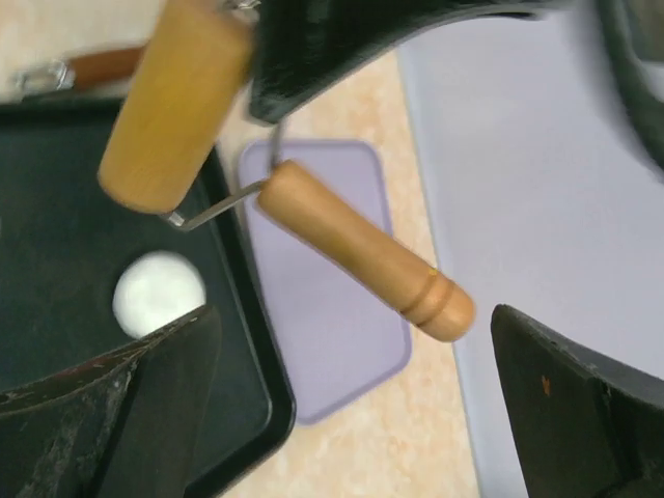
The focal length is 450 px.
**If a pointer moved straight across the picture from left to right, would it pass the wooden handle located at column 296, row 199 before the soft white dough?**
No

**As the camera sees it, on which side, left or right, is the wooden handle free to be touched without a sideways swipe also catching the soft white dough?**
Right

